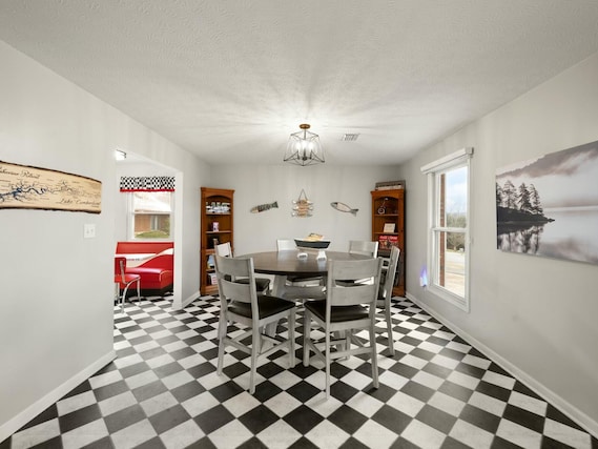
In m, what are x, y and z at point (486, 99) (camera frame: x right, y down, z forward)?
(1.60, -1.07, 2.37)

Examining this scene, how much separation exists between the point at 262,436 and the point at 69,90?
9.12 ft

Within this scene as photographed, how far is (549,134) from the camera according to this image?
6.67 feet

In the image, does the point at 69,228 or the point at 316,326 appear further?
the point at 316,326

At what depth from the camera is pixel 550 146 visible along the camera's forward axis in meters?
2.03

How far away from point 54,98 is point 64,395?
216cm

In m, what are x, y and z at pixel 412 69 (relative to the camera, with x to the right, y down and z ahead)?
(0.78, -1.07, 1.92)

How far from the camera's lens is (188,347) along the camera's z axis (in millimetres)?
2848

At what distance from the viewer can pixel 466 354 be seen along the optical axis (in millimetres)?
2674

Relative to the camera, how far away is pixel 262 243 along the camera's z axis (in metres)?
5.31

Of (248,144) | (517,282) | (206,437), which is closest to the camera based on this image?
(206,437)

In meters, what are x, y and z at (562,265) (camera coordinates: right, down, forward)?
(1.85, 0.29, 1.94)

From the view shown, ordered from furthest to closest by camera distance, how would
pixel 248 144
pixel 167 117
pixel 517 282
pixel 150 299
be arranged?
1. pixel 150 299
2. pixel 248 144
3. pixel 167 117
4. pixel 517 282

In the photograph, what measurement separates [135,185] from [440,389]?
18.7 feet

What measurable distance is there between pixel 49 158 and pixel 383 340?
10.9ft

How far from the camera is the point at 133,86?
7.38 ft

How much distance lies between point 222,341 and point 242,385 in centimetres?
37

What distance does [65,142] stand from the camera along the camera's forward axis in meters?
2.12

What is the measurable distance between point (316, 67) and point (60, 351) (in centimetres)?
276

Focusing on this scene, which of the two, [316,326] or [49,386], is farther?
[316,326]

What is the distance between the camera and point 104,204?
2560 millimetres

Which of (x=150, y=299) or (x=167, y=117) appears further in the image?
(x=150, y=299)

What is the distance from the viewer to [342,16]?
1437mm
